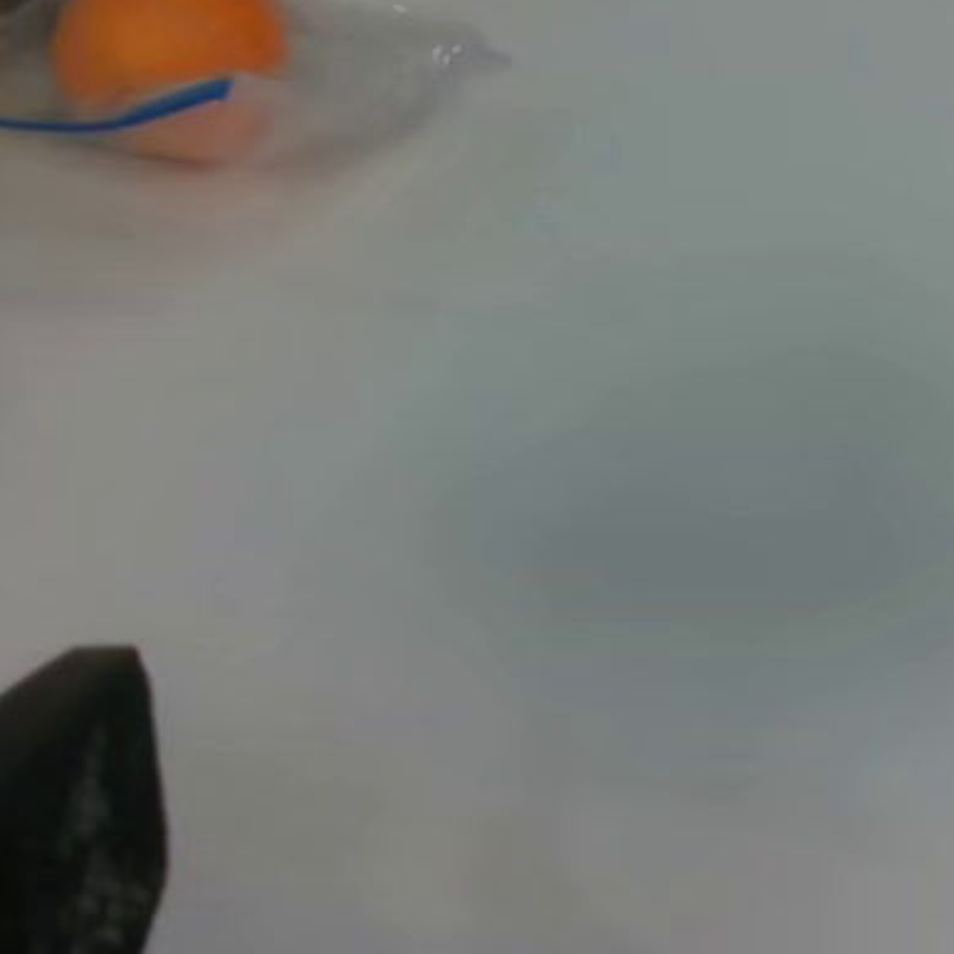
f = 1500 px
[request] how far till the fingertips are even with the bag at (x=122, y=65)
[reply] 0.378 m
[request] Does reaching the bag at (x=122, y=65) mean moving the hand left or right?
[reply] left
